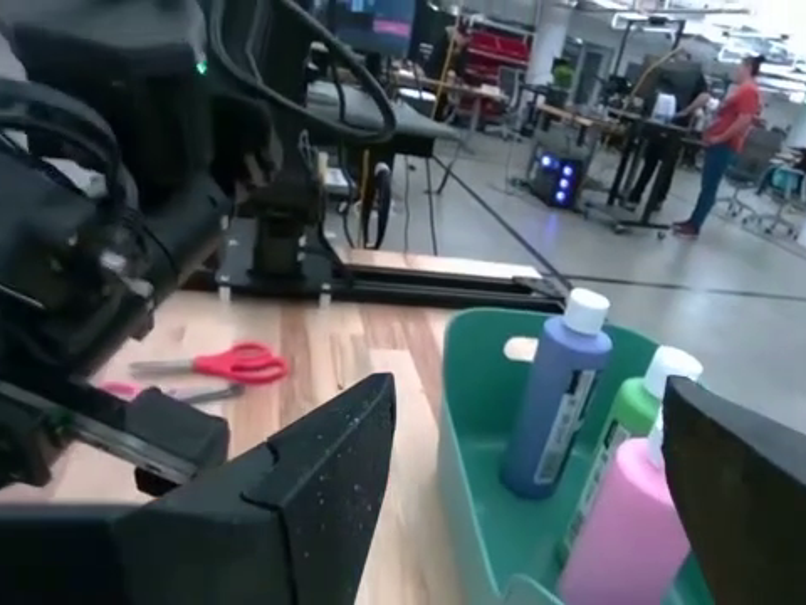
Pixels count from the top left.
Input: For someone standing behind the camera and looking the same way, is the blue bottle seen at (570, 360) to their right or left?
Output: Right
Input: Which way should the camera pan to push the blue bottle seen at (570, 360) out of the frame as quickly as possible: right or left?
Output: Left
